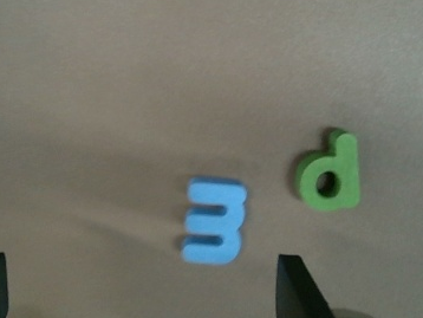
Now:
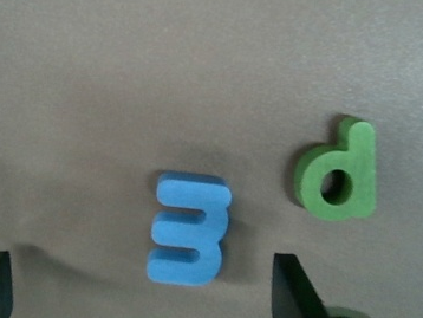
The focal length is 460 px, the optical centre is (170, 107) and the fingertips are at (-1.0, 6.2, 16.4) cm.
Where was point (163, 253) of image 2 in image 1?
[194, 239]
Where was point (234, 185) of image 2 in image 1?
[248, 184]
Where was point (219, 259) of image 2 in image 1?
[238, 242]
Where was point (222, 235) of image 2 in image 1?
[240, 224]
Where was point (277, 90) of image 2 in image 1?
[279, 109]
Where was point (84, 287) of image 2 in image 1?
[134, 265]
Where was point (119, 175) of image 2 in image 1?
[158, 179]
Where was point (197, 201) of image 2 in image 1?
[220, 199]
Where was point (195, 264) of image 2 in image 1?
[220, 247]
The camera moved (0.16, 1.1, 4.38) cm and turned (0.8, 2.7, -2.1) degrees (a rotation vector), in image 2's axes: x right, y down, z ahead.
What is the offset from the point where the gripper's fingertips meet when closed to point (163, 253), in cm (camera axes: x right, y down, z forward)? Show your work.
In image 1: (194, 239)
Lens distortion: small
Corrected for the turn = (194, 239) rotated by (-0.8, -2.7, 2.1) degrees = (167, 246)
Shift in y = 246 - 253 = -7 px, too small to triangulate
Depth by eye ≈ 15.5 cm
Right of the camera = (x - centre x) · depth / focal length = (163 - 170) · 15.5 / 460 = -0.2 cm
Down from the camera = (y - centre y) · depth / focal length = (253 - 107) · 15.5 / 460 = 4.9 cm
Offset = (right, down, depth) - fingertips = (-0.2, 4.9, 15.5) - (-1.0, 6.2, 16.4) = (0.8, -1.3, -0.9) cm
Between the fingers? maybe
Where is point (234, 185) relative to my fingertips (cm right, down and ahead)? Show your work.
In image 1: (248, 184)
Lens distortion: small
Corrected for the turn = (248, 184) rotated by (-0.8, -2.7, 2.1) degrees = (223, 192)
Shift in x = 223 - 234 = -11 px
Pixels from centre = 223 - 170 = 53 px
Depth = (focal length · move right - pixels from centre · move ahead) / shift = (460 · 0.16 - 53 · 4.38) / (-11) = (73.6 - 232.14) / (-11) = -158.54 / (-11) = 14.4 cm
Right of the camera = (x - centre x) · depth / focal length = (234 - 170) · 14.4 / 460 = 2.0 cm
Down from the camera = (y - centre y) · depth / focal length = (185 - 107) · 14.4 / 460 = 2.4 cm
Offset = (right, down, depth) - fingertips = (2.0, 2.4, 14.4) - (-1.0, 6.2, 16.4) = (3.0, -3.8, -2.0) cm
Between the fingers? no
